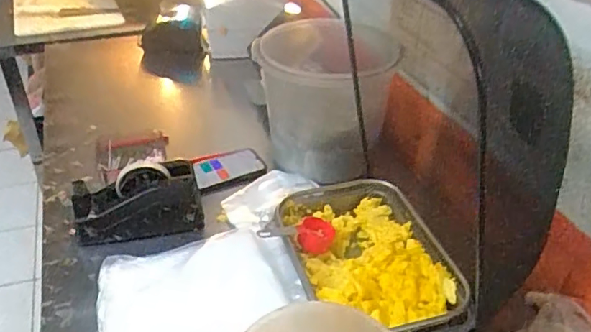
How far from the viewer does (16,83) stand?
1432 millimetres

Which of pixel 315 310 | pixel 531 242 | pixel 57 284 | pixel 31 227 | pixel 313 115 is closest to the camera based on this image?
pixel 315 310

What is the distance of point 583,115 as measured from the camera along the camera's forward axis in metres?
0.611

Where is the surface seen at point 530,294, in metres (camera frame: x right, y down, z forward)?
(0.286, 0.156, 0.653)

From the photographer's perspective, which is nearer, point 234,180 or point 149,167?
point 149,167

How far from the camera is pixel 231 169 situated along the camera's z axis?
985mm

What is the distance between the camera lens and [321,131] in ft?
2.966

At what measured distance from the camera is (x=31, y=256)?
1.815m

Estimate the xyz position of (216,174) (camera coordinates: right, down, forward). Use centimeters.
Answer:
(-14.6, 1.7, 98.7)

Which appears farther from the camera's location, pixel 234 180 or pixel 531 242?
pixel 234 180

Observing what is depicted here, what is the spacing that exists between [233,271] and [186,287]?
0.066 m

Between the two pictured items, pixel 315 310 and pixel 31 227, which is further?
pixel 31 227

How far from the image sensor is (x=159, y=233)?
33.03 inches

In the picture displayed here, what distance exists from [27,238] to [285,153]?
4.374ft

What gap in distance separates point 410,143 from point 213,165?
14.12 inches

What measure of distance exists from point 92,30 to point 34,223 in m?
0.849

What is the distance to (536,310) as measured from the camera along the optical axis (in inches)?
25.66

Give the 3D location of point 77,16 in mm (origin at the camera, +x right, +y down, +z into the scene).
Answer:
(-591, -404, 1454)

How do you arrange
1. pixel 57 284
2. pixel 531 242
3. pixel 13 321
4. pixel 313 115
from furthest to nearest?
pixel 13 321 → pixel 313 115 → pixel 57 284 → pixel 531 242

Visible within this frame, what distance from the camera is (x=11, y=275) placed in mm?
1717

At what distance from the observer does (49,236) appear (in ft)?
2.801

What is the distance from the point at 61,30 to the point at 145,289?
1.039m

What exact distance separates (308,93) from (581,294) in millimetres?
478
